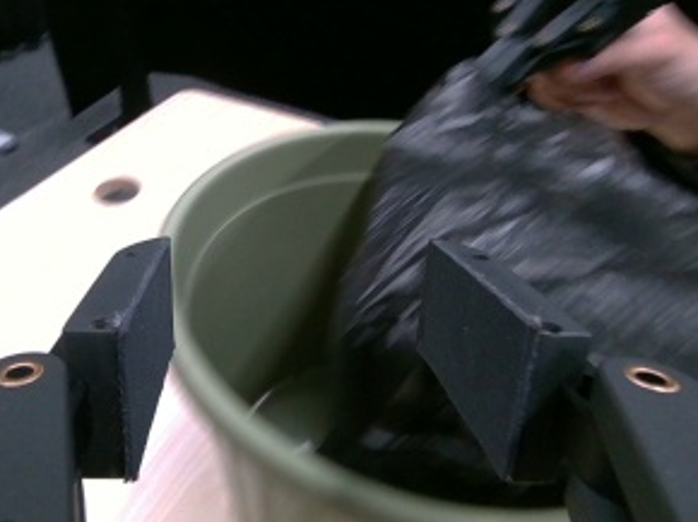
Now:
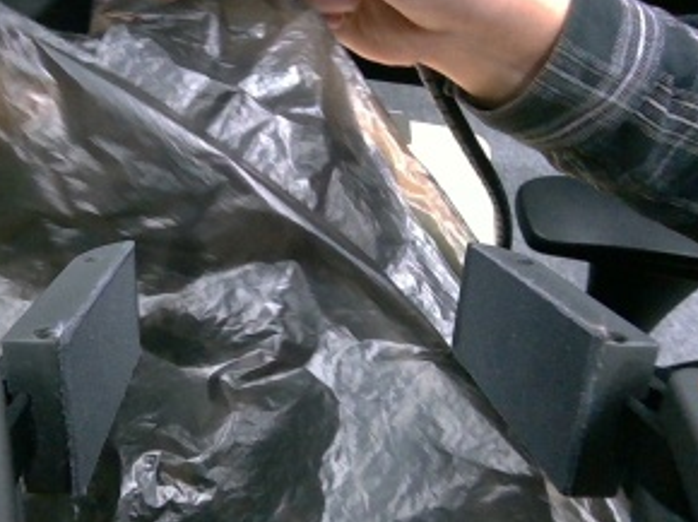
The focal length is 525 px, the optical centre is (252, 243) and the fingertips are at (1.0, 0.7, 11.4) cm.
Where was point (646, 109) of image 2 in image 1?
out of view
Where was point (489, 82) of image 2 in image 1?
[693, 144]
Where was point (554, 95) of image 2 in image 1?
out of view
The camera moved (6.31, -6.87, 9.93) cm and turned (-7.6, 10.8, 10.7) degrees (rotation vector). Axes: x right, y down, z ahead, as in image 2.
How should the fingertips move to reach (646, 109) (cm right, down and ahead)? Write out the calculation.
In image 1: out of view, so can't triangulate
Depth: about 22.2 cm
Right of the camera: about 16.9 cm
Down from the camera: about -5.7 cm
From the fingertips = (right, down, depth) - fingertips = (16.9, -5.7, 22.2) - (1.0, 0.7, 11.4) = (15.9, -6.4, 10.8) cm
Between the fingers? no
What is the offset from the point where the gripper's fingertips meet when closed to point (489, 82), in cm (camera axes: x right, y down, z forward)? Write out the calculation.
In image 1: (693, 144)
Lens distortion: small
With the camera's turn undone = (693, 144) rotated by (7.6, -10.8, -10.7) degrees = (531, 21)
Parallax in y = 21 - 82 = -61 px
Pixels from centre = 21 - 243 = -222 px
Depth = (focal length * move down - pixels from centre * move ahead) / parallax = (525 * (-6.87) - (-222) * 9.93) / (-61) = (-3606.75 - (-2204.46)) / (-61) = -1402.29 / (-61) = 23.0 cm
Right of the camera = (x - centre x) * depth / focal length = (489 - 252) * 23.0 / 525 = 10.4 cm
Down from the camera = (y - centre y) * depth / focal length = (82 - 243) * 23.0 / 525 = -7.1 cm
From the fingertips = (right, down, depth) - fingertips = (10.4, -7.1, 23.0) - (1.0, 0.7, 11.4) = (9.4, -7.8, 11.6) cm
Between the fingers? no
